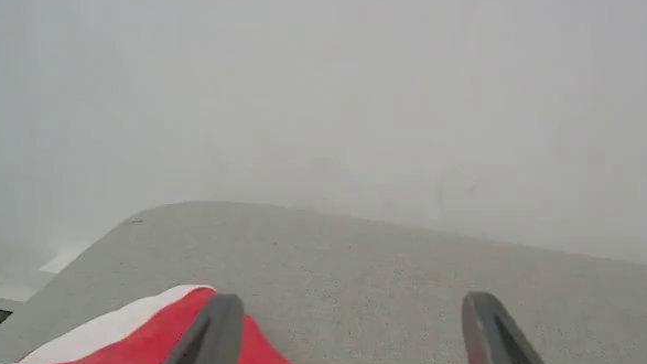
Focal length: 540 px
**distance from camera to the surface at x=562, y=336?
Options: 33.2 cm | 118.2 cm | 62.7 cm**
33.2 cm

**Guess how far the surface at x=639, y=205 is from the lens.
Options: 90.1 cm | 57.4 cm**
57.4 cm

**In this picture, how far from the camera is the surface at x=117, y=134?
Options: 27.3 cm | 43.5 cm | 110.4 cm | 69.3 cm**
69.3 cm

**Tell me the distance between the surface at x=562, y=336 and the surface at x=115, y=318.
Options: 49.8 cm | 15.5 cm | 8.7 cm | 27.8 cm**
27.8 cm

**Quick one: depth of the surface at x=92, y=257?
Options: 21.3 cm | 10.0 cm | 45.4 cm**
45.4 cm

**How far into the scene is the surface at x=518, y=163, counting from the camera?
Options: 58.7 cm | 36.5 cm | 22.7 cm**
58.7 cm

